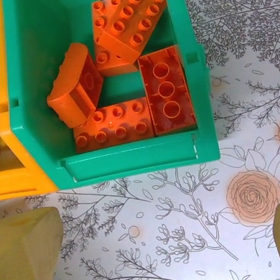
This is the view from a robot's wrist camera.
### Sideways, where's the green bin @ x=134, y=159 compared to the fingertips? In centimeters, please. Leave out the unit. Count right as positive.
-2.1

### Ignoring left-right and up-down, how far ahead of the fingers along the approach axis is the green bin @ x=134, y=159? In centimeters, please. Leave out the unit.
9.1

